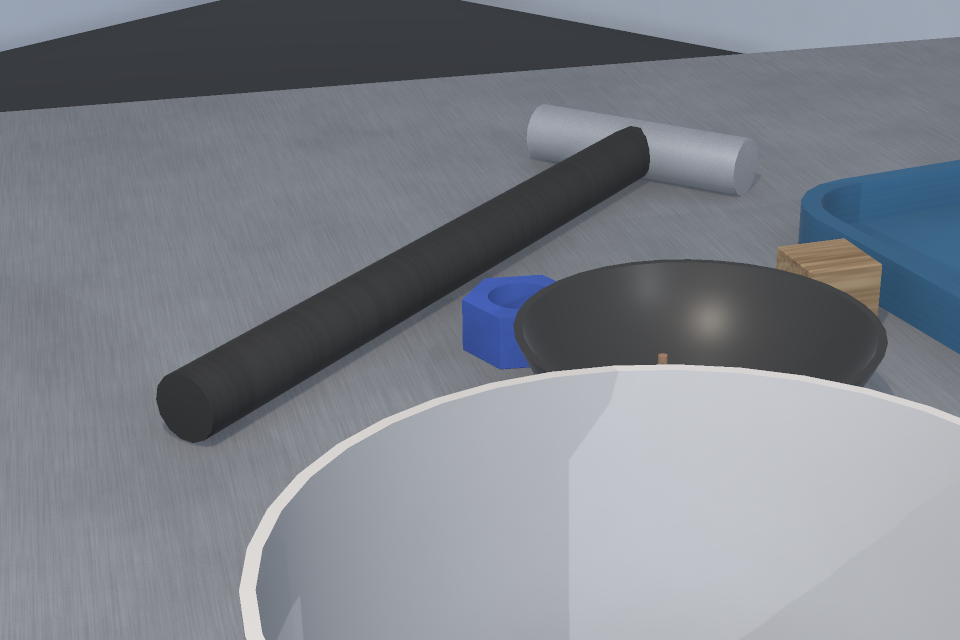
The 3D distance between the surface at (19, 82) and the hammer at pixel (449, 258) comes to 112.5 inches.
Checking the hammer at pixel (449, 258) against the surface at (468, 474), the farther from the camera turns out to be the hammer at pixel (449, 258).
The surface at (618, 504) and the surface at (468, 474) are 1.6 inches apart.
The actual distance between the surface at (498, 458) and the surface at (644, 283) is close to 9.1 inches.
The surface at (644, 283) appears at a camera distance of 24.0 inches.
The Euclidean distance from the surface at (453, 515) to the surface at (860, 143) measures 20.6 inches.
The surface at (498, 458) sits 15.3 inches from the camera.
